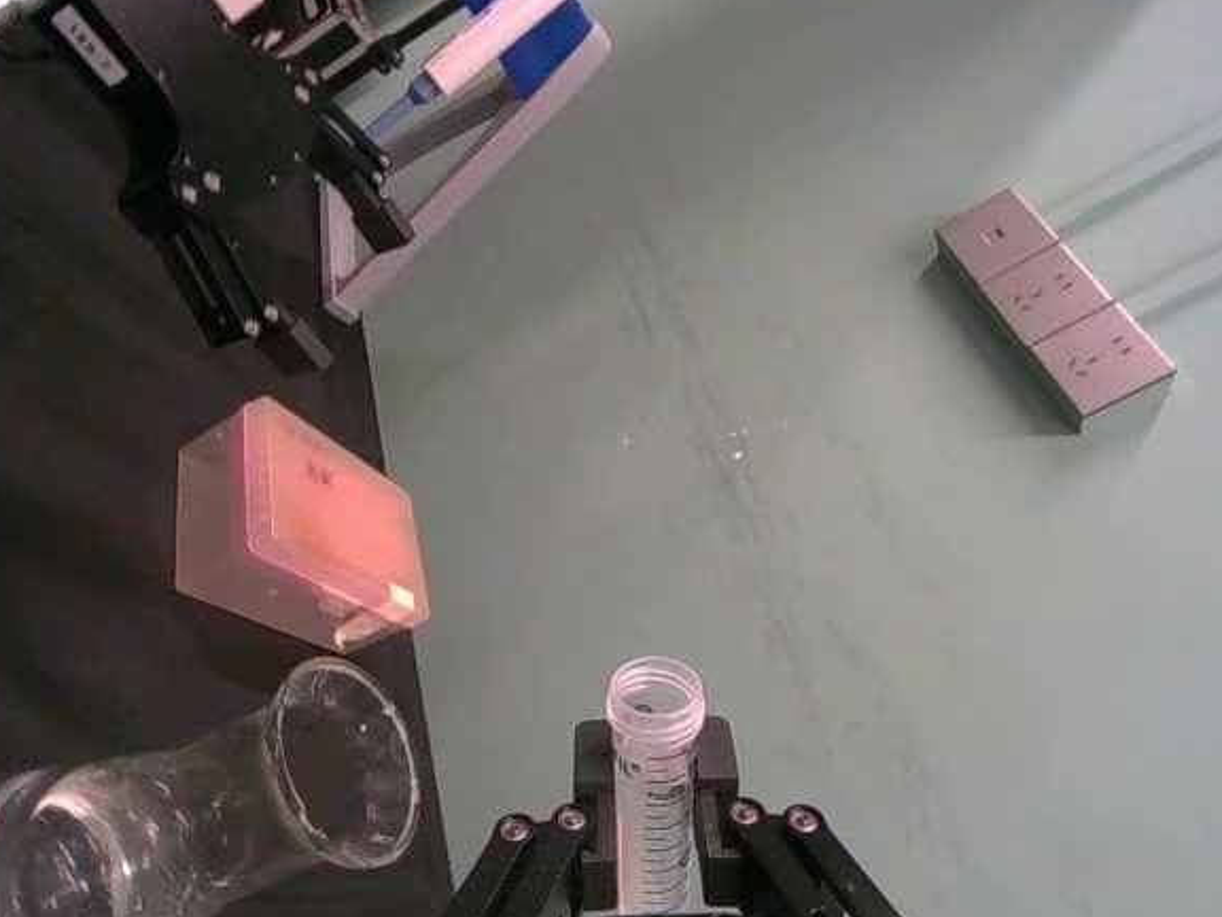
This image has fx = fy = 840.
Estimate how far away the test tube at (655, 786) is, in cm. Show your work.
Physical size ≈ 1.3 cm
Endpoints: (616, 786), (692, 786)
Size in the image = 692 - 616 = 76 px
Depth = focal length × physical size / size in the image = 840 × 1.3 / 76 = 14.4 cm
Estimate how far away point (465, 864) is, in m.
0.799
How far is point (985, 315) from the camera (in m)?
0.810
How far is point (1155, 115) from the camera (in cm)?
83.0
